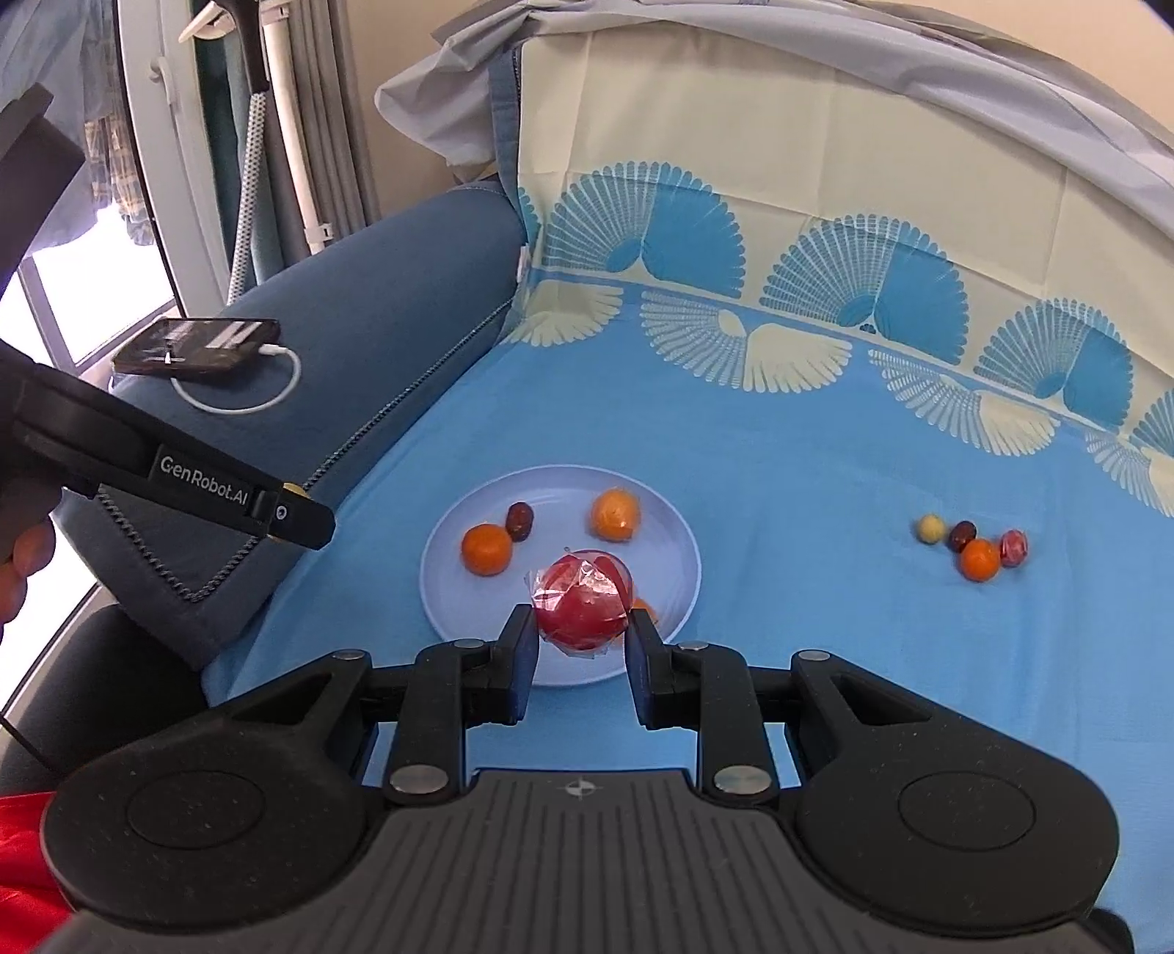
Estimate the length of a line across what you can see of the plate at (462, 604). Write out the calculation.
Actual span ≈ 20.2 cm
Edges: (423, 552), (698, 552)
Apparent span = 698 - 423 = 275 px
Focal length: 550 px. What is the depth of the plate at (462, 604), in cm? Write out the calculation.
Depth = focal length · actual span / apparent span = 550 · 20.2 / 275 = 40.4 cm
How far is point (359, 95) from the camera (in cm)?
83.3
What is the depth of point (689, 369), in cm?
60.9
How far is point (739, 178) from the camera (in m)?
0.573
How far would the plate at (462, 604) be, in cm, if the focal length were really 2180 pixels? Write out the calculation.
Depth = focal length · actual span / apparent span = 2180 · 20.2 / 275 = 160.1 cm
